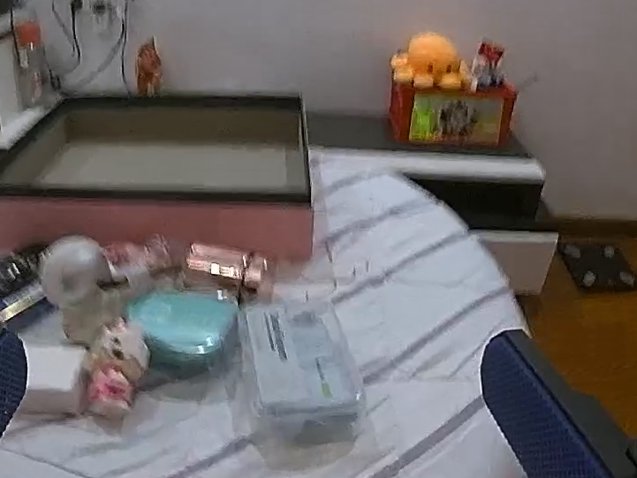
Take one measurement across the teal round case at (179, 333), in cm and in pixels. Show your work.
Real size ≈ 5.5 cm
Edge pixels: (142, 333), (236, 333)
Size in the image = 236 - 142 = 94 px
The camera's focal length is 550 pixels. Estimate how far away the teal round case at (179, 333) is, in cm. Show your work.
Distance from the camera = focal length · real size / size in the image = 550 · 5.5 / 94 = 32.2 cm
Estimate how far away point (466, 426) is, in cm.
26.2
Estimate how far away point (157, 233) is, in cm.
41.7
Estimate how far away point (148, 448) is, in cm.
25.9
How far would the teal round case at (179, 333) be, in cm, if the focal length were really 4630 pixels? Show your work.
Distance from the camera = focal length · real size / size in the image = 4630 · 5.5 / 94 = 270.9 cm
